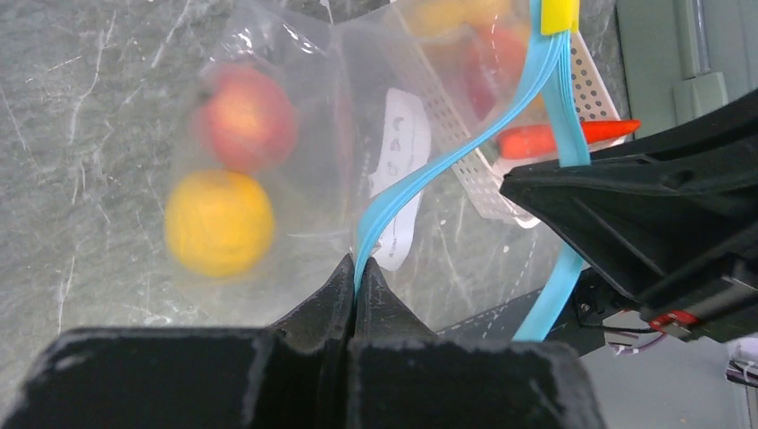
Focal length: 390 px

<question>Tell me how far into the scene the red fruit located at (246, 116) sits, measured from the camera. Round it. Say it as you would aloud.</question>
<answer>forty centimetres</answer>
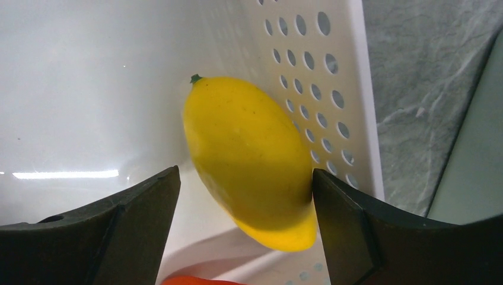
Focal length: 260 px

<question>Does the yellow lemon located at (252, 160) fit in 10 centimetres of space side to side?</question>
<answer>yes</answer>
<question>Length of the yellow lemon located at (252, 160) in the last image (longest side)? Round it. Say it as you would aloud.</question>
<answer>eleven centimetres</answer>
